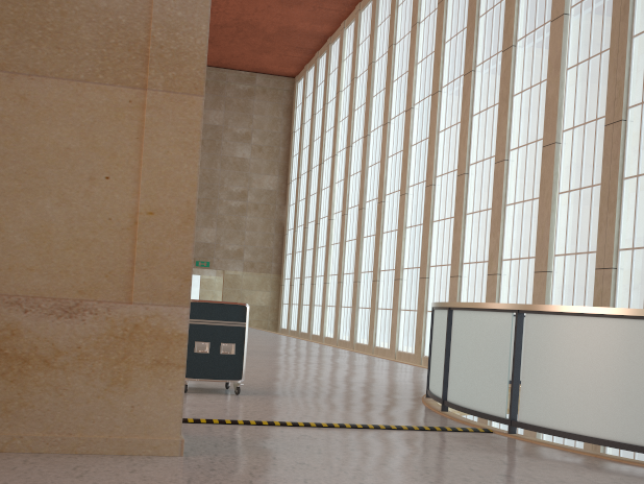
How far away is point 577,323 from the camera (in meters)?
11.2

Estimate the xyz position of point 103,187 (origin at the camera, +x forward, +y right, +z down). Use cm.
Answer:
(898, -208, -51)

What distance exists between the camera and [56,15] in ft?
29.5

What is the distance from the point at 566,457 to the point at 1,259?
6462 mm

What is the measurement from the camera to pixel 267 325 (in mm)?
63625

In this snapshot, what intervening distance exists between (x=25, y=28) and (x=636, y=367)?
24.2ft

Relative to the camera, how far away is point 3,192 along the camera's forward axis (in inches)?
346

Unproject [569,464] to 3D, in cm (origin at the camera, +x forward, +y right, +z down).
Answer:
(987, 272, 244)

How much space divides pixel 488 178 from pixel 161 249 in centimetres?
2192

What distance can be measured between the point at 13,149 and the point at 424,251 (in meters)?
26.9

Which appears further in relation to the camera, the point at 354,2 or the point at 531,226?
the point at 354,2

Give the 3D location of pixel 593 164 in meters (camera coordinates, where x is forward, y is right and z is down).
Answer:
(23.04, 6.82, -1.95)

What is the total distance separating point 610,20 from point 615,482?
1671cm

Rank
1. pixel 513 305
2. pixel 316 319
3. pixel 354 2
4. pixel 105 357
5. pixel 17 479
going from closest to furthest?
pixel 17 479
pixel 105 357
pixel 513 305
pixel 354 2
pixel 316 319

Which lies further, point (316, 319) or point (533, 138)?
point (316, 319)

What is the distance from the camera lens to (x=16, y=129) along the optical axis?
29.0 feet

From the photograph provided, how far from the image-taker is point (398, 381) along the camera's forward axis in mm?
20782

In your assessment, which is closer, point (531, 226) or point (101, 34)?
point (101, 34)

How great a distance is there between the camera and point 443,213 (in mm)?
33568

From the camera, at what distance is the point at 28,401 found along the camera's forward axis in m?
8.68

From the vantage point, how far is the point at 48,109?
29.2 feet

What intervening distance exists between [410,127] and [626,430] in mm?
28345

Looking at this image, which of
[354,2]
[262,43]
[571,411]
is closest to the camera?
[571,411]
